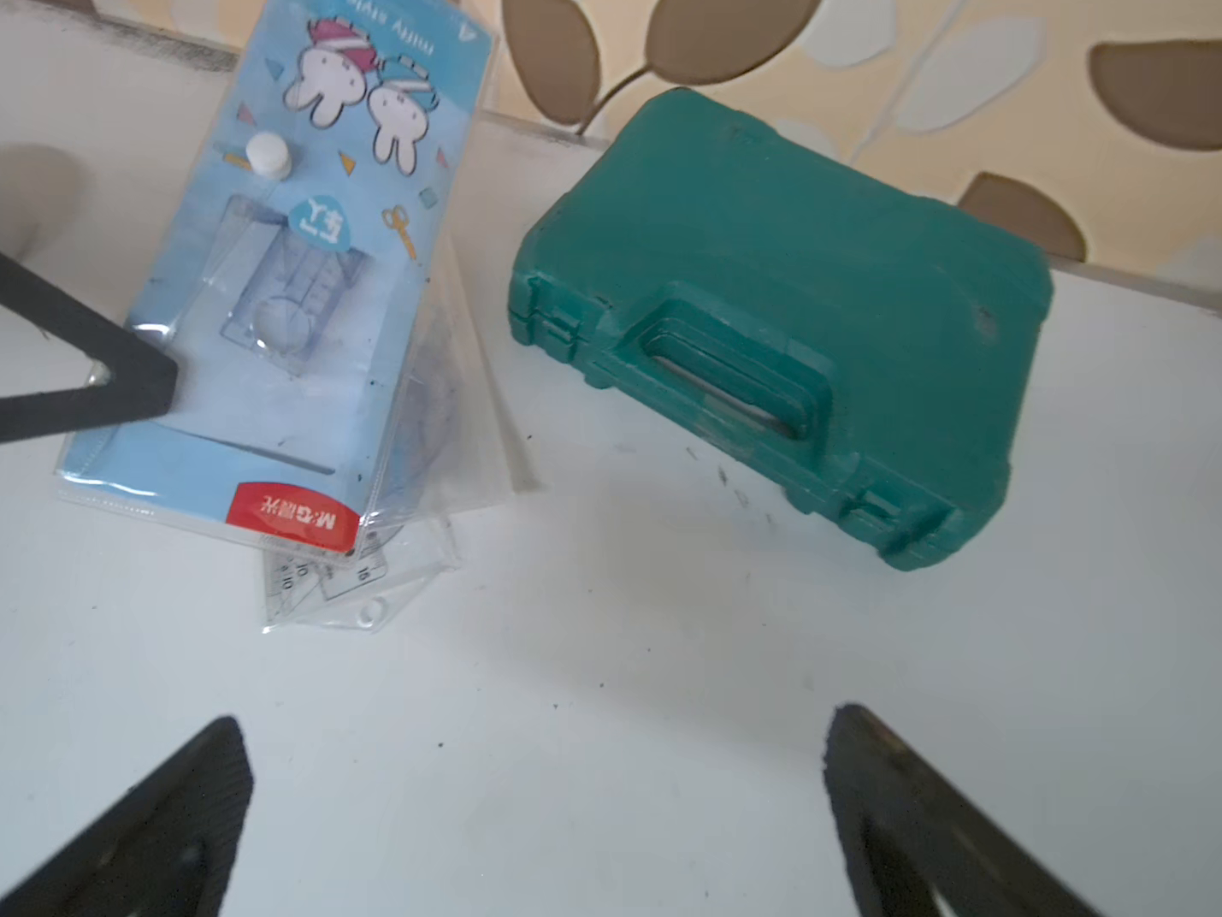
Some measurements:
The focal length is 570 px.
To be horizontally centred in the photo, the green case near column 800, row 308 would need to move left.
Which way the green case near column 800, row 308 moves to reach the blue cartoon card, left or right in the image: left.
